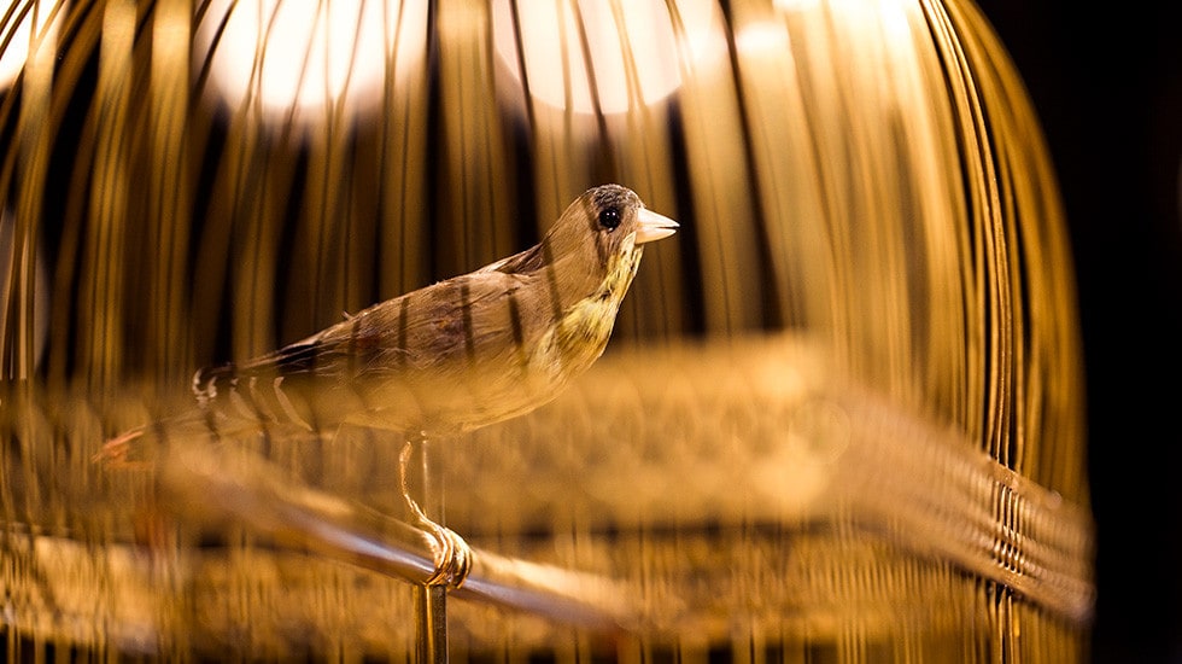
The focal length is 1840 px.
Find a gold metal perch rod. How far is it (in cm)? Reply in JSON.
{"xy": [372, 537], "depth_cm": 36.9}
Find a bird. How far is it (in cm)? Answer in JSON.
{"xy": [443, 343], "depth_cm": 37.0}
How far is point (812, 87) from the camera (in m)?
0.446
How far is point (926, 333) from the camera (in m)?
0.463
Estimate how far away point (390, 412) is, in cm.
37.3
